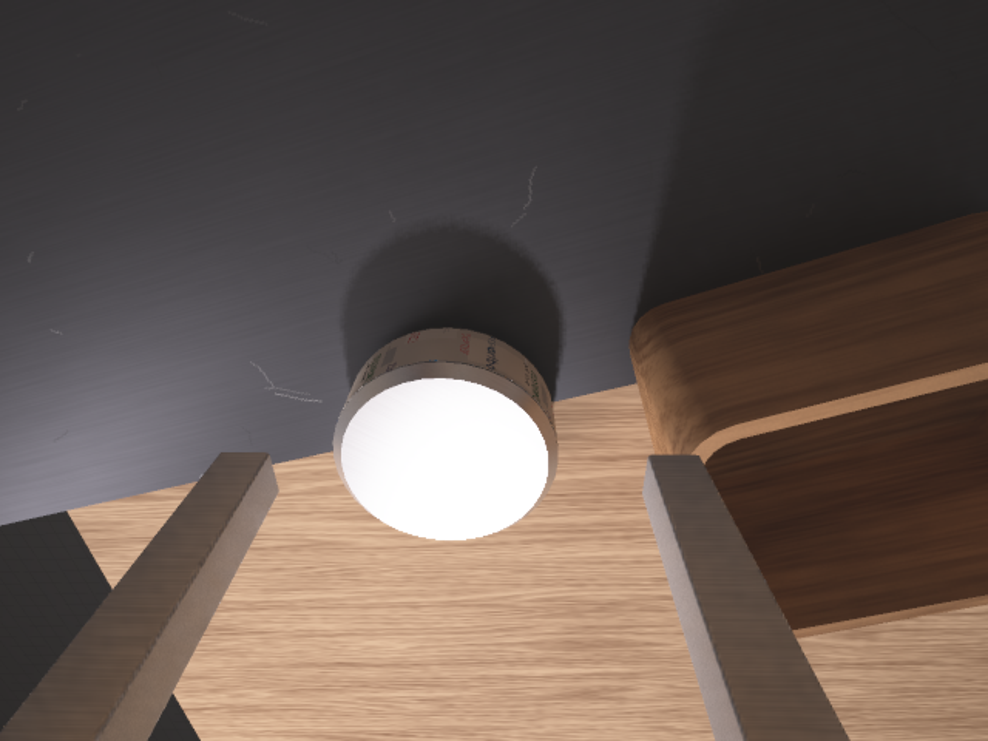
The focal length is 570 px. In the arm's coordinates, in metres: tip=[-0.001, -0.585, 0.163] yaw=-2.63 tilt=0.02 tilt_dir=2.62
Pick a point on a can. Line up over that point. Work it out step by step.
Can: at (448, 434)
Going straight down, the gripper lands at: (480, 263)
Offset right in the picture ≈ -0.011 m
Offset up in the picture ≈ -0.051 m
Picture right, in the arm's axes = (cos(yaw), sin(yaw)) = (cos(-2.63), sin(-2.63)) = (-0.872, -0.490)
Picture up, in the arm's axes = (-sin(yaw), cos(yaw)) = (0.490, -0.872)
Move = offset right × picture right + offset up × picture up = -0.011 × (-0.872, -0.490) + (-0.051) × (0.490, -0.872) = (-0.015, 0.050) m
Goal = tip + move = (-0.001, -0.585) + (-0.015, 0.050) = (-0.016, -0.535) m
Distance to move = √((-0.015)² + 0.050²) = 0.052 m
Lined up before moving (within 0.02 m)? 0.052 ≥ 0.02, so no
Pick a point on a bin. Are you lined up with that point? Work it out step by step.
Bin: at (856, 477)
Going straight down, the gripper lands at: (480, 263)
Offset right in the picture ≈ 0.152 m
Offset up in the picture ≈ -0.085 m
Picture right, in the arm's axes = (cos(yaw), sin(yaw)) = (cos(-2.63), sin(-2.63)) = (-0.872, -0.490)
Picture up, in the arm's axes = (-sin(yaw), cos(yaw)) = (0.490, -0.872)
Move = offset right × picture right + offset up × picture up = 0.152 × (-0.872, -0.490) + (-0.085) × (0.490, -0.872) = (-0.174, 0.000) m
Goal = tip + move = (-0.001, -0.585) + (-0.174, 0.000) = (-0.175, -0.585) m
Distance to move = √((-0.174)² + 0.000²) = 0.174 m
Lined up (within 0.02 m)? 0.174 ≥ 0.02, so no
